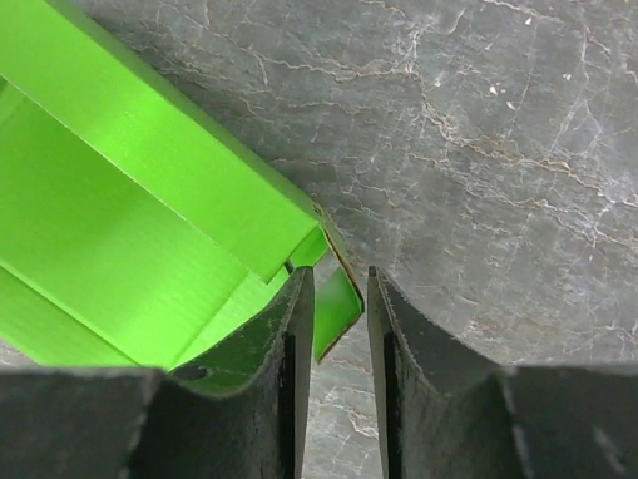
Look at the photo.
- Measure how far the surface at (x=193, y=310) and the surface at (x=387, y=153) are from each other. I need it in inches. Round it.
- 4 in
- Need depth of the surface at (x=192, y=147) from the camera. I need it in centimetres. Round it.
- 13 cm
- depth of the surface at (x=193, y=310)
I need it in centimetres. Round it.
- 21 cm
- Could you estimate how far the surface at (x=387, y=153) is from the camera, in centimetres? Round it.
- 22 cm
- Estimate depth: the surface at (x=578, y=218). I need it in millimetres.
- 222 mm
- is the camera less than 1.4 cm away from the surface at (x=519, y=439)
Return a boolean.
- false
